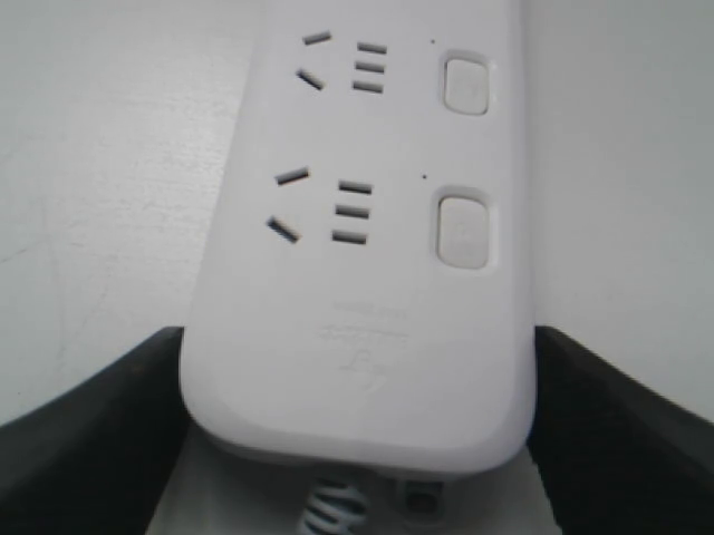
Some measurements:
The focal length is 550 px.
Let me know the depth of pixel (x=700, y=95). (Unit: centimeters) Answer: 18
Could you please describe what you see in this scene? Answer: A white power strip with sockets and buttons lies on a pale, plain surface. Dark gripper fingers are visible at the lower left and lower right, on either side of its near end. Below that end there is a small dark area with a striped, light-coloured piece.
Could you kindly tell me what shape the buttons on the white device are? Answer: The buttons are rectangular with rounded corners.
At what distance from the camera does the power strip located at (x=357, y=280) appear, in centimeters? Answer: 11
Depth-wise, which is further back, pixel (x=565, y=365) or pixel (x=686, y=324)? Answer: pixel (x=686, y=324)
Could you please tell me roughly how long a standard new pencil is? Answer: About 19 centimetres
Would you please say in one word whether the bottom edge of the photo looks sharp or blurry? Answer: Blurry
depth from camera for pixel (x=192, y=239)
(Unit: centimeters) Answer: 15
